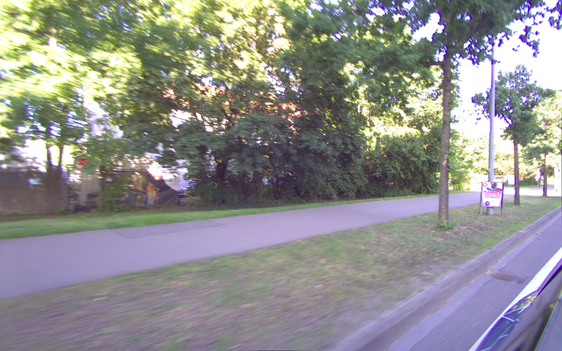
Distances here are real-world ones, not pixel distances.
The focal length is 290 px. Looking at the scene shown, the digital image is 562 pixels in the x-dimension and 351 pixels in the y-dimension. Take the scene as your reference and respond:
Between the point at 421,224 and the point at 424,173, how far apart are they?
65.9 feet

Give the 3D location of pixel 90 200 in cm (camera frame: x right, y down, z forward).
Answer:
(-976, 142, 1514)

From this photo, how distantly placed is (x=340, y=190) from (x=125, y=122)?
13.0 meters

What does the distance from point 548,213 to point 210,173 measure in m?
14.9

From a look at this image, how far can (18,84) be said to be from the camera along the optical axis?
8307 millimetres

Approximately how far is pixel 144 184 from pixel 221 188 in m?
3.76

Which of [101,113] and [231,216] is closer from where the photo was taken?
[231,216]

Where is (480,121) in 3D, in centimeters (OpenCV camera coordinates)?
(1015, -243, 1451)

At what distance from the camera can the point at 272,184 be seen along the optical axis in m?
18.2

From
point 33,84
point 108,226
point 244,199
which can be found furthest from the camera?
point 244,199

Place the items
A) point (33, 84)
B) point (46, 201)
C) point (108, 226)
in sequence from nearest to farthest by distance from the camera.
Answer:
point (108, 226) < point (33, 84) < point (46, 201)

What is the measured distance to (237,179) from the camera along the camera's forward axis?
16.9m

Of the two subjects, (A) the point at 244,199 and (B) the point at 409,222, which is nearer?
(B) the point at 409,222

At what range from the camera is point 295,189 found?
60.6ft

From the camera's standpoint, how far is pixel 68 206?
48.2 feet

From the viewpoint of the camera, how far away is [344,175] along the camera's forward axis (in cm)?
1838

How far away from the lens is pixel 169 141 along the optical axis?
10.3 m

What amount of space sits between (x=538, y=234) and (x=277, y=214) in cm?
679

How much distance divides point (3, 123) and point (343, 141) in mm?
11474

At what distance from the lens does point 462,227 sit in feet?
24.0

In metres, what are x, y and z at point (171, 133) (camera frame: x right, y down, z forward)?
(-3.57, -1.26, 9.77)

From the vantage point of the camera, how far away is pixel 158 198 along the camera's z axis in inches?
577
